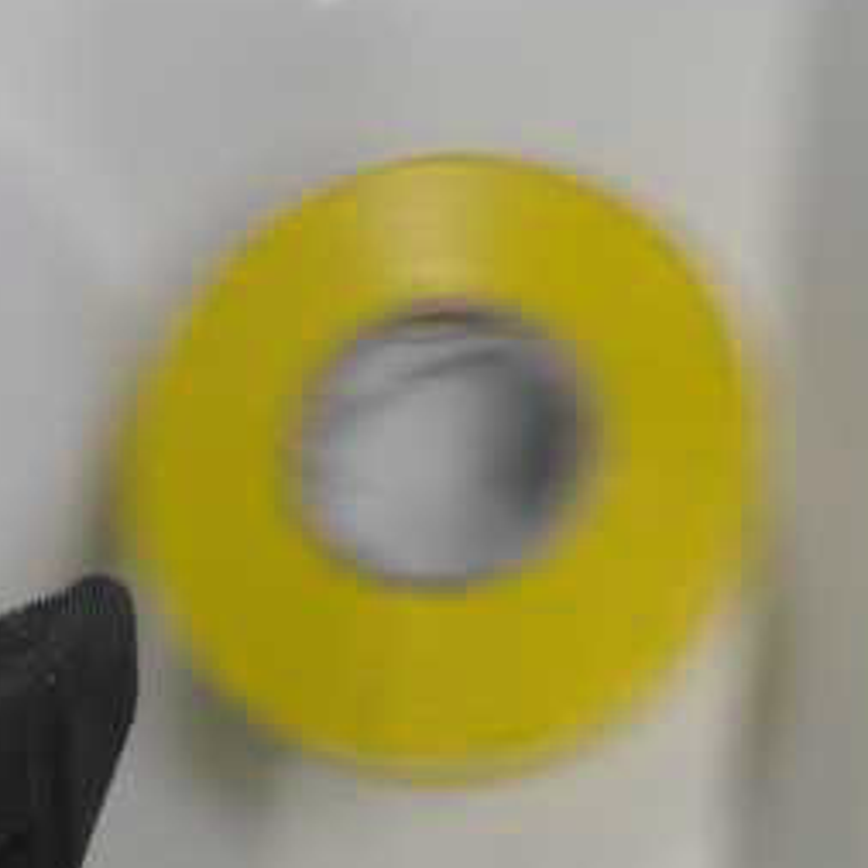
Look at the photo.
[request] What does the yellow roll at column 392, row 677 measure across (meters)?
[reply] 0.074
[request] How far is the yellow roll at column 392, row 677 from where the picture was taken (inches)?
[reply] 9.7
